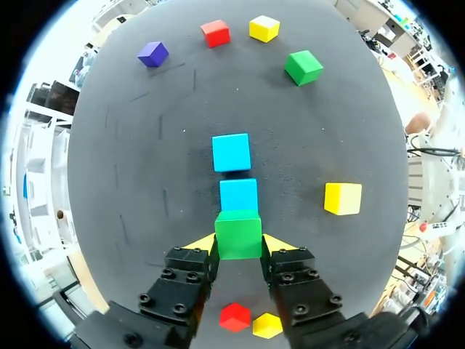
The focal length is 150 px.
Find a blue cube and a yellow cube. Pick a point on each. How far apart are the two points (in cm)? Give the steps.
Blue cube: at (231, 152), depth: about 12.3 cm
Yellow cube: at (343, 196), depth: about 11.8 cm
Offset in the image plane: about 11.0 cm
Depth offset = 12.3 - 11.8 = 0.5 cm
Distance = sqrt(offset in the image plane^2 + depth offset^2) = sqrt(11.0^2 + 0.5^2) = 11.0 cm
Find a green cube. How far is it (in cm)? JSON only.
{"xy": [237, 228], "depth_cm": 10.0}
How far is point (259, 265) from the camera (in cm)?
15.2
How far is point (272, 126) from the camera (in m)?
0.15
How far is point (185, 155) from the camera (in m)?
0.16
